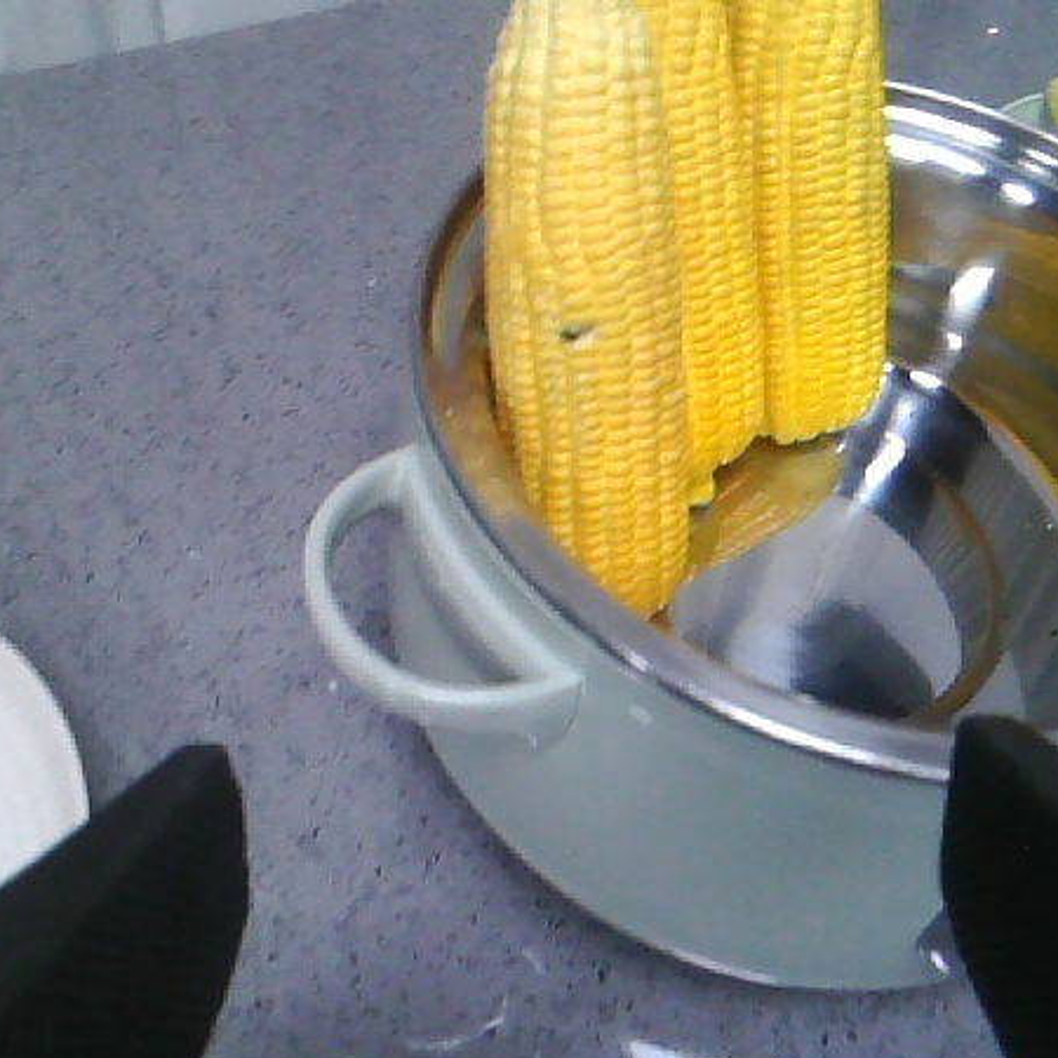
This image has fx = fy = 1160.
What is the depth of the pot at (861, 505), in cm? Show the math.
Physical size ≈ 26.4 cm
Endpoints: (665, 951), (1026, 131)
Size in pixels = √((1026 - 665)² + (951 - 131)²) = 896 px
Depth = focal length × physical size / size in pixels = 1160 × 26.4 / 896 = 34.2 cm
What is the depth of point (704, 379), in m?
0.324
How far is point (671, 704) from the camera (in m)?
0.228
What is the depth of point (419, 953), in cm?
31.8
